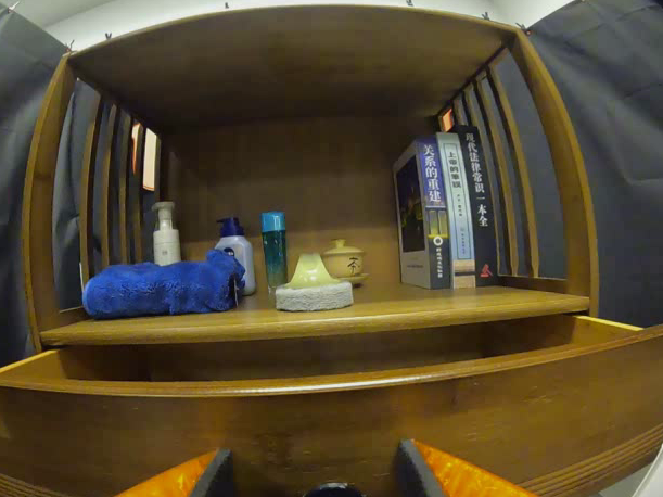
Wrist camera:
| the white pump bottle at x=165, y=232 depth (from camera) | 59 centimeters. |
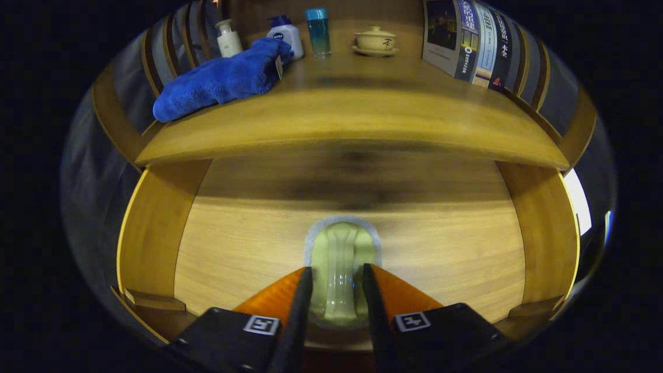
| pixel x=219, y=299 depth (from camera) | 16 centimeters. |
